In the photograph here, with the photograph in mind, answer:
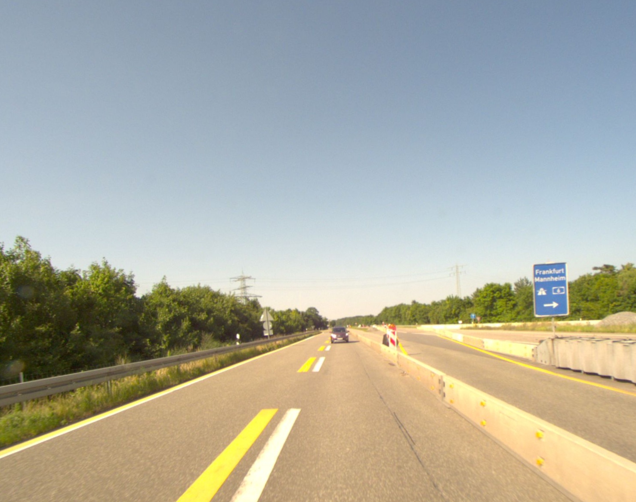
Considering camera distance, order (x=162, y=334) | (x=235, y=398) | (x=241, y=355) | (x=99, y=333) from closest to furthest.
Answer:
(x=235, y=398)
(x=99, y=333)
(x=241, y=355)
(x=162, y=334)

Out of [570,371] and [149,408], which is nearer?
[149,408]

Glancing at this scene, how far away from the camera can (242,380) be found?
12077mm

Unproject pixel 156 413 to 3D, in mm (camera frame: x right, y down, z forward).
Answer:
(-3311, 3341, 7752)

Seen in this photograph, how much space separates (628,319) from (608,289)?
31480mm

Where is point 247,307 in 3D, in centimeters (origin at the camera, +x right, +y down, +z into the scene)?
(-879, 731, 4958)

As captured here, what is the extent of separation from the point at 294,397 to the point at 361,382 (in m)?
2.54

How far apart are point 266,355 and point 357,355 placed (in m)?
5.96

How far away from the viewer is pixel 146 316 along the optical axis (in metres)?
20.4

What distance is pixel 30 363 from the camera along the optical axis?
40.4ft

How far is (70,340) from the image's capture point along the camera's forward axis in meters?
13.1

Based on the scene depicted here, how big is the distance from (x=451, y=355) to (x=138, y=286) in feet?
55.7

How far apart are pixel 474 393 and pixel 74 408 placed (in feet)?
28.2

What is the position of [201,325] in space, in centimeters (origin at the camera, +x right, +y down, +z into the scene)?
(-804, 530, 2718)

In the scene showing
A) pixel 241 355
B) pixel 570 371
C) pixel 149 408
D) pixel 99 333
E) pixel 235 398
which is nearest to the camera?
pixel 149 408

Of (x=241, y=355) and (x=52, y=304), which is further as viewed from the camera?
(x=241, y=355)

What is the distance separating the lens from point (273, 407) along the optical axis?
7785 millimetres

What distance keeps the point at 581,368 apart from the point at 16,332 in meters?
16.2

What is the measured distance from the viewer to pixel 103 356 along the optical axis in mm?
14012

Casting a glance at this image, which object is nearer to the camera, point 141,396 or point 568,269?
point 141,396

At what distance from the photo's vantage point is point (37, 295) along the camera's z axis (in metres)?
13.5

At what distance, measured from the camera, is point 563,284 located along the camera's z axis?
14.4 metres

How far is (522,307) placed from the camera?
69.0 metres
